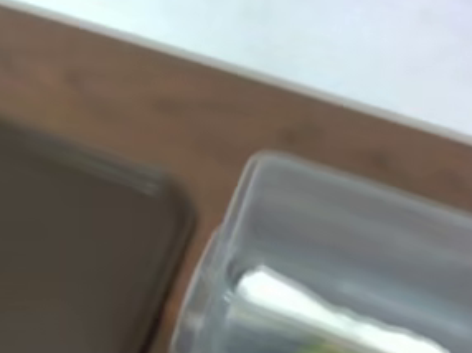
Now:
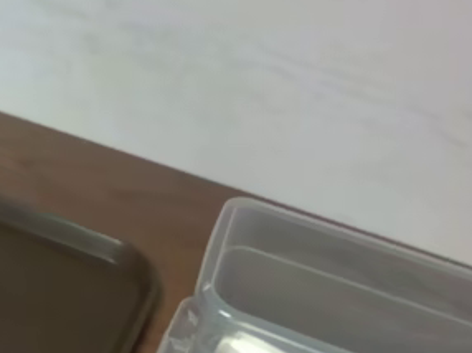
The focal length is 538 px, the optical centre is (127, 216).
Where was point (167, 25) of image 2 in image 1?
out of view
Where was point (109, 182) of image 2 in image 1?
[151, 94]
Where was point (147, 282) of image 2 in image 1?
[183, 213]
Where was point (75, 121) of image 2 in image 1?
[115, 21]
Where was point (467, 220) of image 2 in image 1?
out of view
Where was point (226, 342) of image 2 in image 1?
[247, 283]
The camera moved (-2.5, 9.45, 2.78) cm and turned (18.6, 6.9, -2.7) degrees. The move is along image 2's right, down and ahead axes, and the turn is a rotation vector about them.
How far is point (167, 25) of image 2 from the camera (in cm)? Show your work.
In image 1: out of view, so can't triangulate
Depth by eye: about 57.0 cm
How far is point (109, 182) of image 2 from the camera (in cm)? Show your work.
In image 1: (151, 94)
Lens distortion: small
Without the rotation = (151, 94) rotated by (-18.6, -6.9, 2.7) degrees = (87, 271)
Disparity in y = 271 - 182 = 89 px
Pixels from centre = 271 - 216 = 55 px
Depth = (focal length * move down - pixels from centre * move ahead) / disparity = (538 * 9.45 - 55 * 2.78) / 89 = (5084.1 - 152.9) / 89 = 4931.2 / 89 = 55.4 cm
